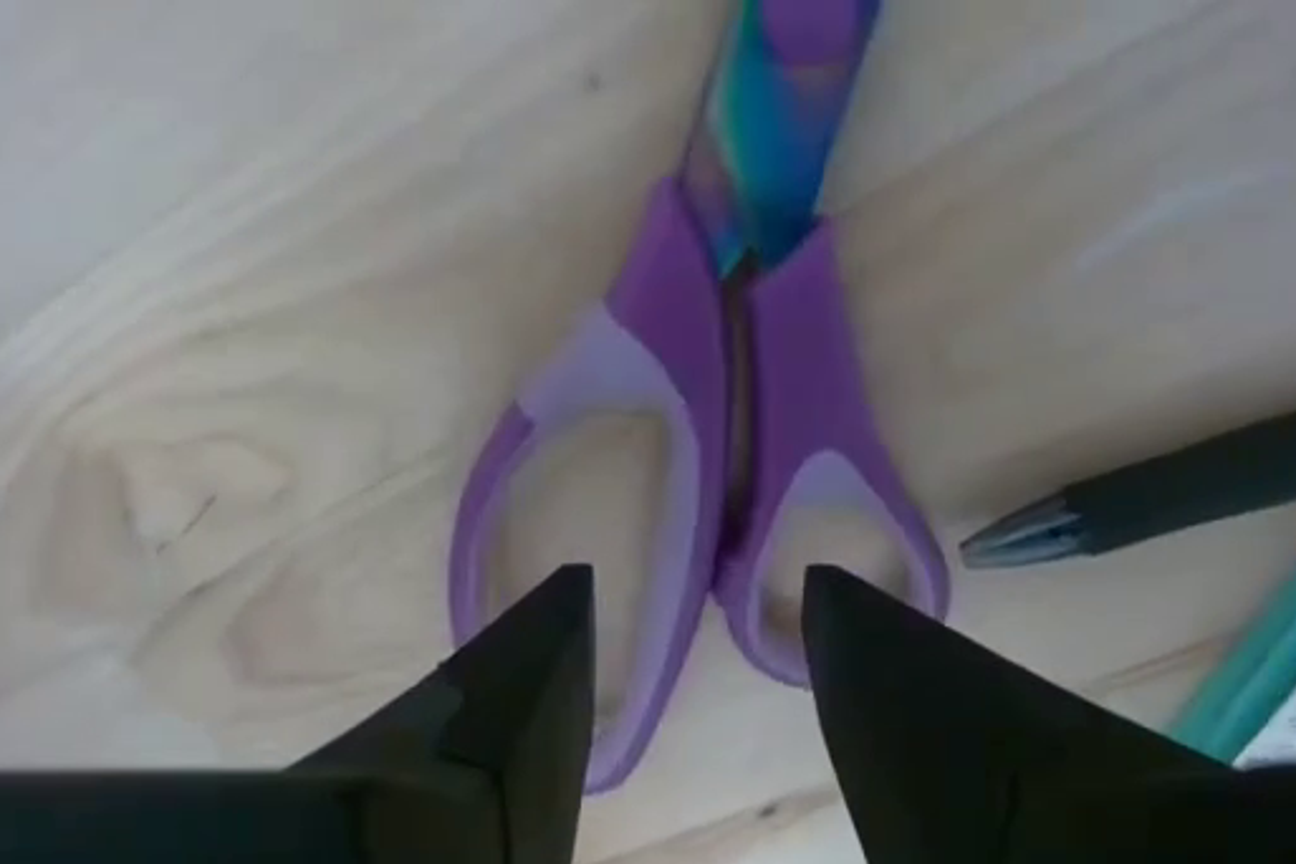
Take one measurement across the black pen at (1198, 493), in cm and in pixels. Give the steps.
Actual size ≈ 1.1 cm
Endpoints: (1185, 448), (1206, 521)
Size in the image = √((1206 - 1185)² + (521 - 448)²) = 76 px
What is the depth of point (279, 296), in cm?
11.1
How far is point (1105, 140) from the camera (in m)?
0.097
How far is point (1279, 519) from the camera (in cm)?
12.1
